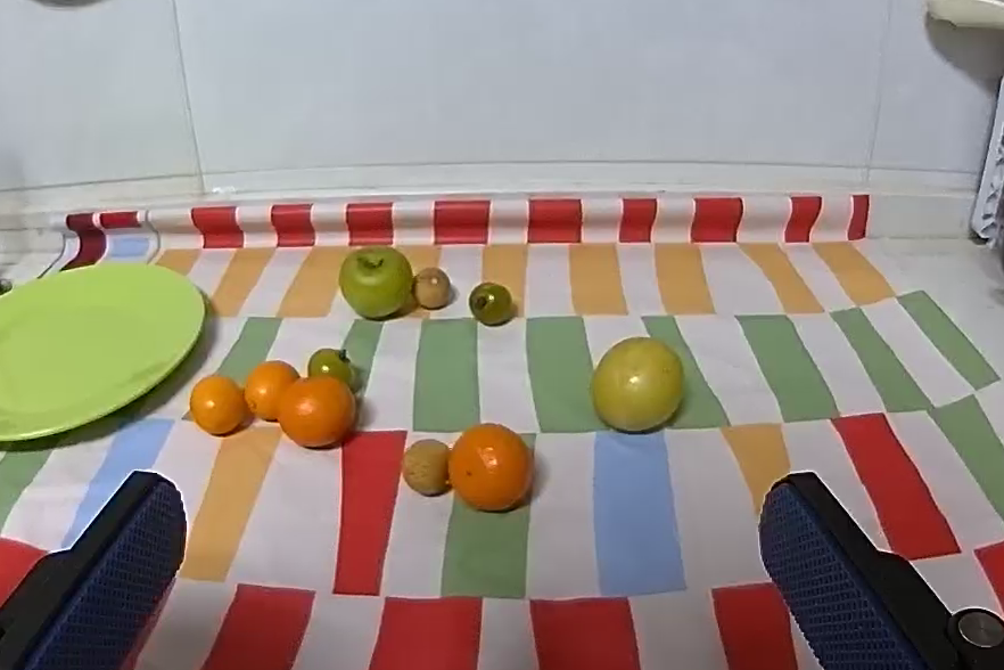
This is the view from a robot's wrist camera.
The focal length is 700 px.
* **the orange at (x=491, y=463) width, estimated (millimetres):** 38
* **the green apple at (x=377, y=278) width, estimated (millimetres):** 49
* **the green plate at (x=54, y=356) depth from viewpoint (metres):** 0.431
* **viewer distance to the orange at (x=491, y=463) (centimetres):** 31.0
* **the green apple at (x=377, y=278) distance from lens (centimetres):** 45.5
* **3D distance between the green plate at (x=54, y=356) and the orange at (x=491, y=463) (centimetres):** 32.9
